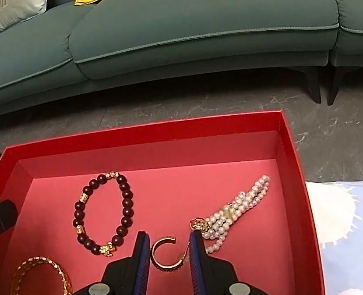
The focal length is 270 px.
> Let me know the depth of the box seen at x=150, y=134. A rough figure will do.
approx. 20 cm
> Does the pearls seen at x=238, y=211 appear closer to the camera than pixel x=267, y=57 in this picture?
yes
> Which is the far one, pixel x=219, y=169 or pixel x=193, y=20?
pixel x=193, y=20
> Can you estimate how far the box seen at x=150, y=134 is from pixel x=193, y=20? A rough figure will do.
approx. 48 cm
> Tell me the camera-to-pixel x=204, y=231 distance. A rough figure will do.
approx. 17 cm
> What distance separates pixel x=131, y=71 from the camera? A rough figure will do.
approx. 70 cm
